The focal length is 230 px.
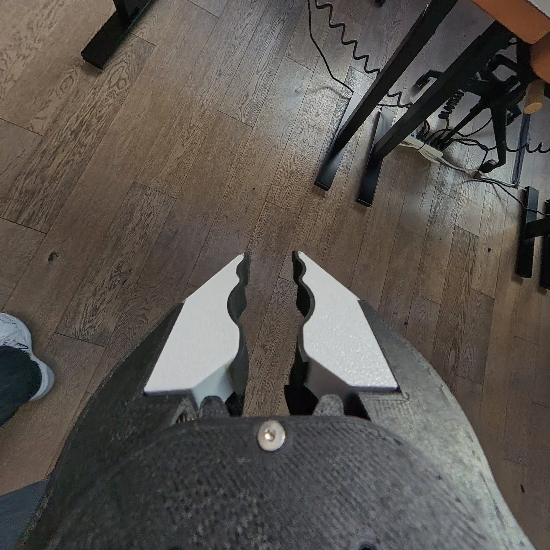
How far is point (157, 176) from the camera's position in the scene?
0.919 m

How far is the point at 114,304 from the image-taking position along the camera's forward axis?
827mm

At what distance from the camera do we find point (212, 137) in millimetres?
995

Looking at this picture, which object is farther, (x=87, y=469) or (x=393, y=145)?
(x=393, y=145)

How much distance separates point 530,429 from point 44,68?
270.8 cm

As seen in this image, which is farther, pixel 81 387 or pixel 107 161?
pixel 107 161

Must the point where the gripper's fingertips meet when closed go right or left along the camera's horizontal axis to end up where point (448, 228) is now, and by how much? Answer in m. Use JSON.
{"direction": "right", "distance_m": 0.930}

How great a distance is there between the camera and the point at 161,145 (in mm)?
939

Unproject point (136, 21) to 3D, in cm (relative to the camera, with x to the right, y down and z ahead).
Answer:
(-58.8, -107.8, 98.2)

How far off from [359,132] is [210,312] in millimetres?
1403

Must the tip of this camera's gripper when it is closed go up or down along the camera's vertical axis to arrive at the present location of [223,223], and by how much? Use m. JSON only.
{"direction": "up", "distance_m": 0.200}

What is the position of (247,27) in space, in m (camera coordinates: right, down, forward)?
(-0.132, -1.192, 1.110)

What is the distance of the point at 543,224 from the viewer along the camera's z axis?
1267 millimetres

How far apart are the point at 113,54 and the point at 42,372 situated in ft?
3.999

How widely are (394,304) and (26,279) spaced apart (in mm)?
1446

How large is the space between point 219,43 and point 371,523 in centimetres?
153.1

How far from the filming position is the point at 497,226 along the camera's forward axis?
132.1 cm

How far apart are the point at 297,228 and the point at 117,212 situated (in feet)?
2.346

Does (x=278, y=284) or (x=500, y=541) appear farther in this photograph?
(x=278, y=284)

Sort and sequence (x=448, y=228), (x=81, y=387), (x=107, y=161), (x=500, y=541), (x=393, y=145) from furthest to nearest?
1. (x=448, y=228)
2. (x=393, y=145)
3. (x=107, y=161)
4. (x=81, y=387)
5. (x=500, y=541)

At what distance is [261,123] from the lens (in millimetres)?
1059

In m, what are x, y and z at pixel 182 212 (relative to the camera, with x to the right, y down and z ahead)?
(-0.373, -0.252, 0.925)

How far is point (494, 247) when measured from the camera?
50.94 inches

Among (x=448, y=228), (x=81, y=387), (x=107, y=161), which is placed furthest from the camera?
(x=448, y=228)

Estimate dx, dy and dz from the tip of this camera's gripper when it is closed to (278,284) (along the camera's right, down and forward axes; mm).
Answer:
(18, 53, 827)

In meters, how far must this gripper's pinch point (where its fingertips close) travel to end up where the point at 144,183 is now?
0.971

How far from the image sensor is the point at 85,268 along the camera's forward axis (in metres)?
0.820
